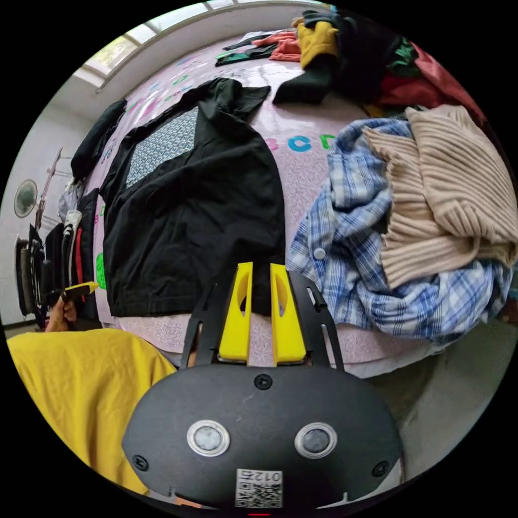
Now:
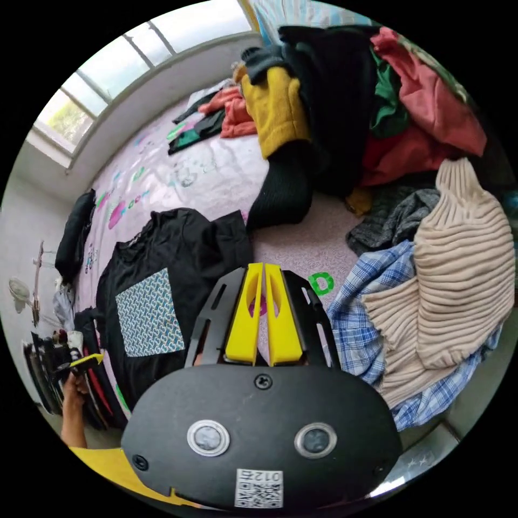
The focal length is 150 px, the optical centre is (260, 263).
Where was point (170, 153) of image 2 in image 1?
[217, 65]
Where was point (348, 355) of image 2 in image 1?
[350, 176]
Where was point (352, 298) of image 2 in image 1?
[355, 137]
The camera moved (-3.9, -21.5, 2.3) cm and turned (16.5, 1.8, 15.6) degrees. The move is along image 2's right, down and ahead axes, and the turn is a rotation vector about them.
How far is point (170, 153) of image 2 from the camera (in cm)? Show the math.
In image 1: (217, 65)
Lens distortion: too large to triangulate
Depth: about 45.3 cm
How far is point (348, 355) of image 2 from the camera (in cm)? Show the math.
In image 1: (350, 176)
Lens distortion: too large to triangulate
Depth: about 16.3 cm
